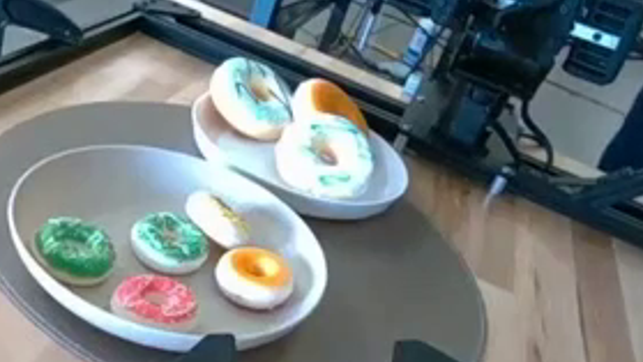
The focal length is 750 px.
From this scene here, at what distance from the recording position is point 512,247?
0.684 m

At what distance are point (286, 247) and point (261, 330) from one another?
0.093 meters

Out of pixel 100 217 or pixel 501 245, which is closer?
pixel 100 217

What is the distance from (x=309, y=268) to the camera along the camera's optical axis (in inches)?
18.92

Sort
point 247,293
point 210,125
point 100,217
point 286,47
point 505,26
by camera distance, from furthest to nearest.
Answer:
point 286,47 → point 210,125 → point 505,26 → point 100,217 → point 247,293

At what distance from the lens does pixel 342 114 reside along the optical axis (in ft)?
2.212

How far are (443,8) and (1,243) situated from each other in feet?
1.211

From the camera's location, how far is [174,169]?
0.538m

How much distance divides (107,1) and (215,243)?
131.09 inches

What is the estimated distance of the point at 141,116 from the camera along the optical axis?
651 mm

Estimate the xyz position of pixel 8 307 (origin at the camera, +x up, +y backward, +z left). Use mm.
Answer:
(-70, -398, 174)

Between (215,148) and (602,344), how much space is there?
0.341m

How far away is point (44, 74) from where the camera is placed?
0.666 metres

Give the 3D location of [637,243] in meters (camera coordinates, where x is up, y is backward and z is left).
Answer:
(-0.066, -0.792, -0.324)

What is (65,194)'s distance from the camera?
474mm

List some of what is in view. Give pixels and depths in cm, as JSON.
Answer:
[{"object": "pale yellow donut", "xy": [215, 217], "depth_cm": 48.6}, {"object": "orange-iced donut", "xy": [252, 275], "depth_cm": 46.3}, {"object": "red-iced donut", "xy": [157, 300], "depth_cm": 40.7}]

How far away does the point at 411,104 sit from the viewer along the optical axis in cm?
81.5

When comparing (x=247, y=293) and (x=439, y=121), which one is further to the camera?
(x=439, y=121)
